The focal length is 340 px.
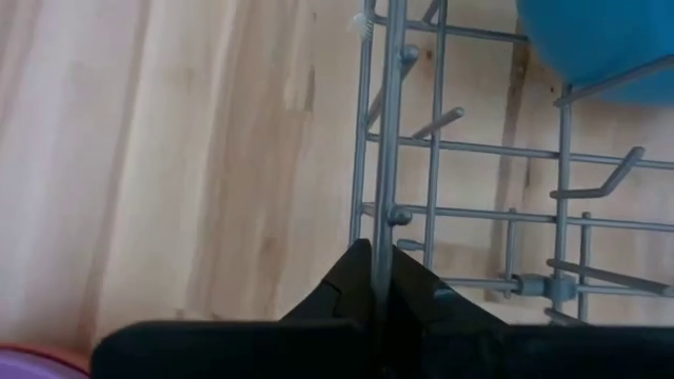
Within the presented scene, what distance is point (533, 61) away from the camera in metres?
0.204

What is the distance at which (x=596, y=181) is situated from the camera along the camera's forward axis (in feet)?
0.660

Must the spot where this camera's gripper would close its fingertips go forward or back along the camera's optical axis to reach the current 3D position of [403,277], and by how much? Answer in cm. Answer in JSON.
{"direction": "back", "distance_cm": 3.3}

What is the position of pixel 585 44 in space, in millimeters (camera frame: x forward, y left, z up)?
(135, -99, 59)

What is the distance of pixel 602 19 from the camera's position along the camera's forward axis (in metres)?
0.125

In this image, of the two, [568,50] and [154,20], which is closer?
[568,50]

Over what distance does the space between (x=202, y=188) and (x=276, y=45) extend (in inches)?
3.77

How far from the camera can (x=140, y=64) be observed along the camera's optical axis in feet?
0.661

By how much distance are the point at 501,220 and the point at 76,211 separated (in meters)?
0.250

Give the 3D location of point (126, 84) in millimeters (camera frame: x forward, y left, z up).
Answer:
(201, 127, 64)

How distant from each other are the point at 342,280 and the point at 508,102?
0.179m

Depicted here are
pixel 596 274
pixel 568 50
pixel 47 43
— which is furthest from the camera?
pixel 47 43

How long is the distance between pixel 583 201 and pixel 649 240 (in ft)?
0.147

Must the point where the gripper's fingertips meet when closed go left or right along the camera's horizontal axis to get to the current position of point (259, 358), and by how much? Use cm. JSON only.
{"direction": "left", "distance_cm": 1.9}

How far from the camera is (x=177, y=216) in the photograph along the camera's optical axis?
19.8cm

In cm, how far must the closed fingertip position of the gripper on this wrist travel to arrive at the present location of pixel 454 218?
10.7

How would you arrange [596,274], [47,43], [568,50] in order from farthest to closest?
[47,43] → [596,274] → [568,50]

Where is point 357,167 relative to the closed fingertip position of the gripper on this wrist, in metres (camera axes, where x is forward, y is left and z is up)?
(0.082, 0.000, 0.032)

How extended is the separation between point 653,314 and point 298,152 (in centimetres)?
23.0

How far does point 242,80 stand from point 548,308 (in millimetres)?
222

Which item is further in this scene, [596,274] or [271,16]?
[271,16]

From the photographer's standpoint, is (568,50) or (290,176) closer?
(568,50)

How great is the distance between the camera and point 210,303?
195mm

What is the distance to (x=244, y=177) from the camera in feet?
0.653

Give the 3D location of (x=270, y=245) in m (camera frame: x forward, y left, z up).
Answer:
(0.197, 0.040, -0.032)

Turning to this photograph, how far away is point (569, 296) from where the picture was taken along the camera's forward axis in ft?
0.589

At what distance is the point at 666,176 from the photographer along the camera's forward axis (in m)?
0.201
